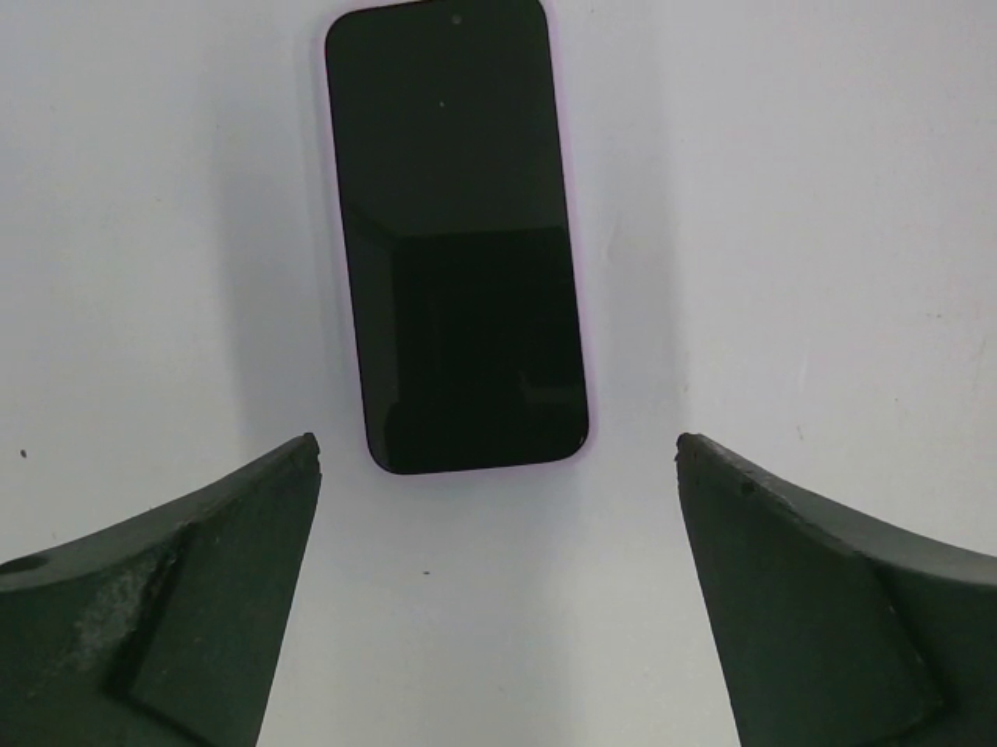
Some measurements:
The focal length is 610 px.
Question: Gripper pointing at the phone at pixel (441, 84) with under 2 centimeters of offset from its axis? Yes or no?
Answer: No

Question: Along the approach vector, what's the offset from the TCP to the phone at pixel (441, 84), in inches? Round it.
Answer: Still 4 inches.

